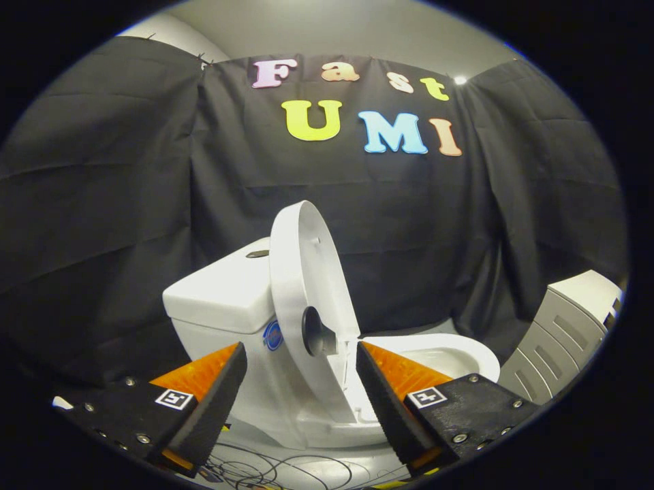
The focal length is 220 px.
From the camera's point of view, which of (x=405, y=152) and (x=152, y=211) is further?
(x=405, y=152)

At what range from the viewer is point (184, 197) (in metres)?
0.849

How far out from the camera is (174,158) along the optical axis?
30.38 inches

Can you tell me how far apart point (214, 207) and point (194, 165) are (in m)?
0.269

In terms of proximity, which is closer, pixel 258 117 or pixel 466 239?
pixel 258 117

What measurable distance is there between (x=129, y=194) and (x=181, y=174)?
0.939 ft

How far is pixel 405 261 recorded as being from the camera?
1085 mm

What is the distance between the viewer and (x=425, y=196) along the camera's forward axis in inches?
41.55

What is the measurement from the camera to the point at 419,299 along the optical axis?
1.138 m

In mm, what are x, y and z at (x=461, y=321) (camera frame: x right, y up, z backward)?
(830, -514, -1102)

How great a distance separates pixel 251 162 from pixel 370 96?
0.823 meters

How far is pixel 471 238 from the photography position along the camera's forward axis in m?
1.106

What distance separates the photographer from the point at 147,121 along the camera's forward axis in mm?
586

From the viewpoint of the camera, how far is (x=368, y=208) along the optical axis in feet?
3.393

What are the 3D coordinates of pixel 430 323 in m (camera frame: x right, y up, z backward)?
(0.650, -0.540, -1.189)

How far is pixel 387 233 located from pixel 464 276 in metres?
0.602

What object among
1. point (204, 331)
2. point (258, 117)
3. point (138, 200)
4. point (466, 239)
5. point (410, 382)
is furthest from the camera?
point (466, 239)

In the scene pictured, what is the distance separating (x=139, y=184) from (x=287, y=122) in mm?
769

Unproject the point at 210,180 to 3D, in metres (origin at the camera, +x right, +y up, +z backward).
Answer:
(-0.534, 0.352, -0.898)

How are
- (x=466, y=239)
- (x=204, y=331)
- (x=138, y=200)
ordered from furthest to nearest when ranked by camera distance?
(x=466, y=239), (x=138, y=200), (x=204, y=331)

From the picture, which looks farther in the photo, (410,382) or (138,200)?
(138,200)

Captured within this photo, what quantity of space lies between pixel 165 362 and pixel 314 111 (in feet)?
5.215

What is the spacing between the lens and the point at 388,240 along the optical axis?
1.057 meters
